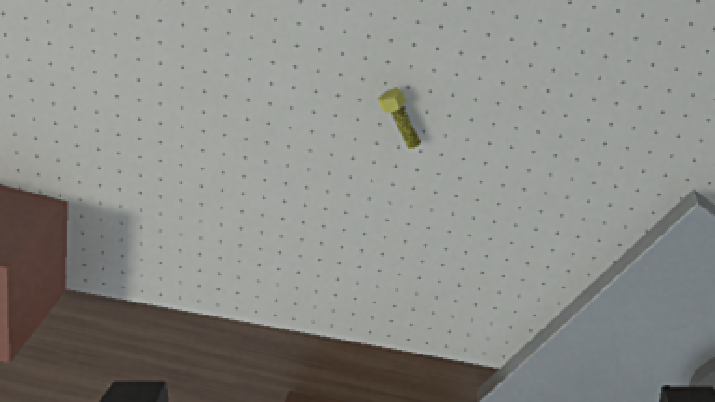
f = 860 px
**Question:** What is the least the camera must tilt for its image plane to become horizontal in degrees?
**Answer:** 33 deg.

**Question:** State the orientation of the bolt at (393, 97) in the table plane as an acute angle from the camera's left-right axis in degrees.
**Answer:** 64 deg.

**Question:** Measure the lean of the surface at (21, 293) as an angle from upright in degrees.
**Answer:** 0 deg.

